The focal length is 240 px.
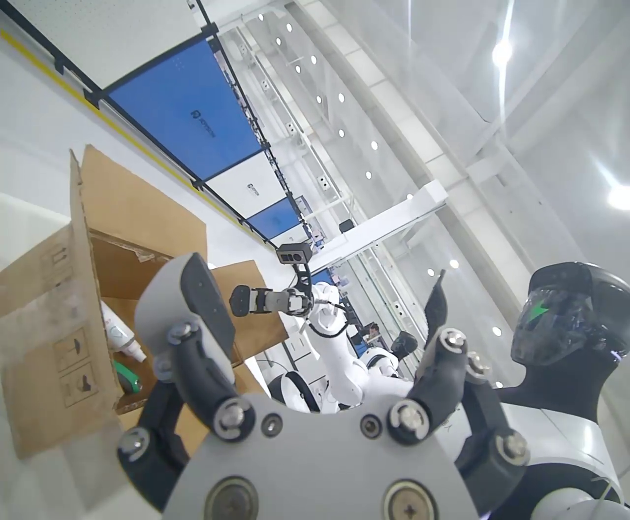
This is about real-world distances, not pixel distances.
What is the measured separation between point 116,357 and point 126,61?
7.739 feet

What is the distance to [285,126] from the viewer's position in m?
6.346

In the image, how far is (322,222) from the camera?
6600 mm

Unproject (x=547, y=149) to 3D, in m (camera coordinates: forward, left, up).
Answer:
(3.234, -3.369, 1.642)

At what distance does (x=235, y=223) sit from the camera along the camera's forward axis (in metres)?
3.829

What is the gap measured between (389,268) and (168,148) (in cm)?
621.5

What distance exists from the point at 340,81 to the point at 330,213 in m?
3.194

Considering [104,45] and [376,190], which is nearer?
[104,45]

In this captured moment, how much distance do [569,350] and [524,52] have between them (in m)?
4.459

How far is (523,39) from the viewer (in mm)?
2691

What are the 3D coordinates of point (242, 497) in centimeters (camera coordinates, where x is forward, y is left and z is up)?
(4.6, 1.6, -4.9)

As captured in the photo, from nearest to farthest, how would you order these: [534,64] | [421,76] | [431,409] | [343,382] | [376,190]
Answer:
1. [431,409]
2. [343,382]
3. [534,64]
4. [421,76]
5. [376,190]

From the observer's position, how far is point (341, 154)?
261.44 inches

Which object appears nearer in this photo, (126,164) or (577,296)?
(577,296)

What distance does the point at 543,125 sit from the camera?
3.108m

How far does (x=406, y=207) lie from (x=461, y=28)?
302.3 centimetres

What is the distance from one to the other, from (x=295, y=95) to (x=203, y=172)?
16.826 feet

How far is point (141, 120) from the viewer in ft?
6.664

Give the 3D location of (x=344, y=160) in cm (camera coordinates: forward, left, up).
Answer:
(663.3, -68.9, 281.9)

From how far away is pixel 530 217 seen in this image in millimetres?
3937

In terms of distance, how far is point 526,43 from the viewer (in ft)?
8.818

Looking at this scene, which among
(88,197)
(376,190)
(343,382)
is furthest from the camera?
(376,190)

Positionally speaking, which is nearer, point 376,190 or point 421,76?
point 421,76
